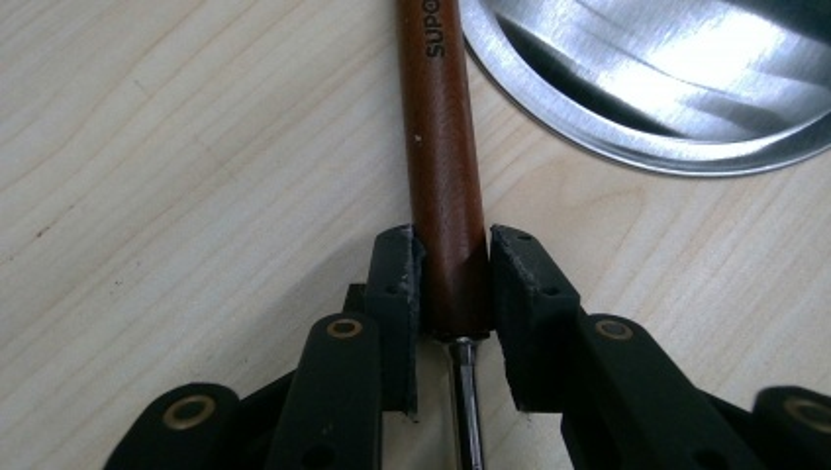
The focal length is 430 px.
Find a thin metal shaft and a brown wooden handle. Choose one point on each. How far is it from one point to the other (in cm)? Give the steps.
Thin metal shaft: at (459, 349), depth: about 8.7 cm
Brown wooden handle: at (445, 192), depth: about 9.1 cm
Offset across the image: about 3.3 cm
Depth offset = 9.1 - 8.7 = 0.4 cm
Total distance = sqrt(offset across the image^2 + depth offset^2) = sqrt(3.3^2 + 0.4^2) = 3.3 cm
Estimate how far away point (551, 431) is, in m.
0.109
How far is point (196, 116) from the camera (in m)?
0.123
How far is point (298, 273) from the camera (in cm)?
11.5
